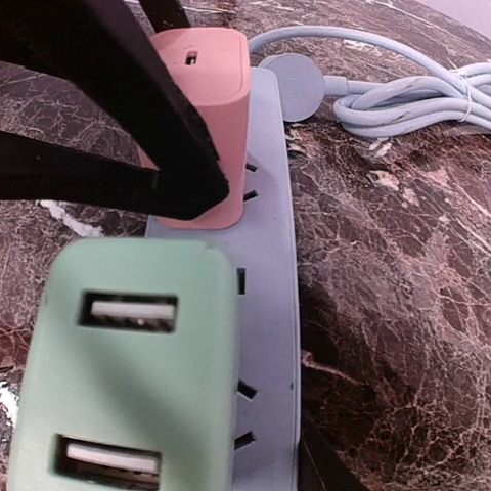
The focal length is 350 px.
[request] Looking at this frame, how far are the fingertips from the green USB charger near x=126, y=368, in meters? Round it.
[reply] I'd put it at 0.07m.
